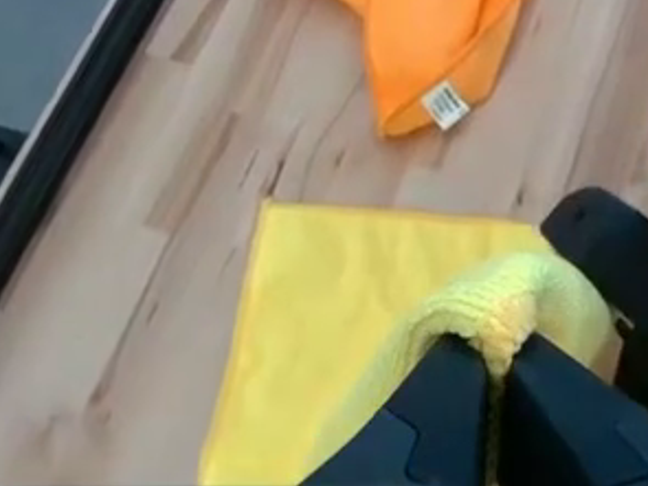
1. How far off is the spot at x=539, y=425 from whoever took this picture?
7.4 cm.
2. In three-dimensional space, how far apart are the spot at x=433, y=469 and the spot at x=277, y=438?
35.7 cm.
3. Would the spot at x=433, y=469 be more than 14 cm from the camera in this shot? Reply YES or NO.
NO.
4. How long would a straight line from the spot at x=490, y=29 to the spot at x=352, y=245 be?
15.8 cm.
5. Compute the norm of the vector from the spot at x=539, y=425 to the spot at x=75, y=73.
50.2 cm.
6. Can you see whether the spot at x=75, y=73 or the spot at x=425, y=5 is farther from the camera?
The spot at x=75, y=73.
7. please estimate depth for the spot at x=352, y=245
43.5 cm.
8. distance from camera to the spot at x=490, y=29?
42.9 cm.
